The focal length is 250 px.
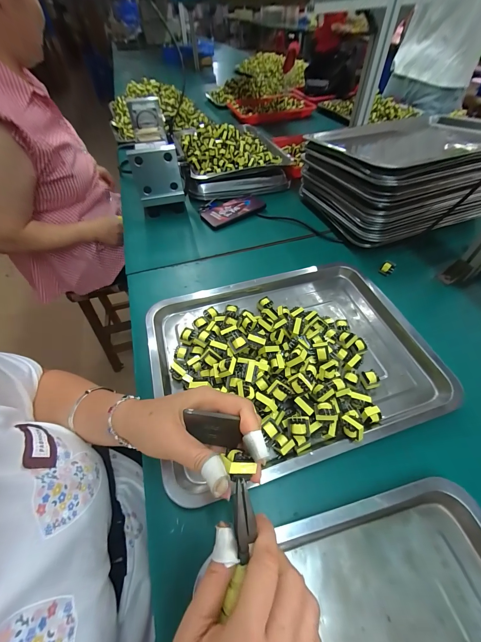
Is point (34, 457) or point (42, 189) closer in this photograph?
point (34, 457)

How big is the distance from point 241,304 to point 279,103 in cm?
111.9

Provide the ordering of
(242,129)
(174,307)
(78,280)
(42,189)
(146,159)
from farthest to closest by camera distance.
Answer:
(242,129)
(78,280)
(42,189)
(146,159)
(174,307)

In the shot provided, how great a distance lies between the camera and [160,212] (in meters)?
0.66

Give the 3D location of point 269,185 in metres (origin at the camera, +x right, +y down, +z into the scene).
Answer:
(0.080, -0.376, 0.707)

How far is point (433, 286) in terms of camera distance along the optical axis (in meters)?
0.49

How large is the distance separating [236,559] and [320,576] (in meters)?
0.13

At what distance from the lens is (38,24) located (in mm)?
530

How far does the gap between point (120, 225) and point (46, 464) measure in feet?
2.24

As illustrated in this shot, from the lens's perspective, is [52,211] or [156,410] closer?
[156,410]

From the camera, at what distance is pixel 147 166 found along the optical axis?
55.6 cm

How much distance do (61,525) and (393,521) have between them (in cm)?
31.0

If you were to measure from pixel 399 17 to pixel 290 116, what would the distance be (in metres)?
0.70

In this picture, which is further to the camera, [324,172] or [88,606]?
[324,172]

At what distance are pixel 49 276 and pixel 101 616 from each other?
0.84 metres

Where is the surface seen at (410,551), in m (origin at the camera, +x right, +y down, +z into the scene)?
(0.168, 0.227, 0.251)

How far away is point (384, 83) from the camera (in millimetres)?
1140

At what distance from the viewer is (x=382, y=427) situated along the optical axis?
304 millimetres

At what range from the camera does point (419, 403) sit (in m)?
0.34

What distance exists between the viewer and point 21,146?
519 mm

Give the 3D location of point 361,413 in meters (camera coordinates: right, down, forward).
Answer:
(0.151, 0.115, 0.318)

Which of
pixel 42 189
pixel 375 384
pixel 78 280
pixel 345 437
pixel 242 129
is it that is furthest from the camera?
pixel 242 129

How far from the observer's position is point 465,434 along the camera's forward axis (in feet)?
1.25
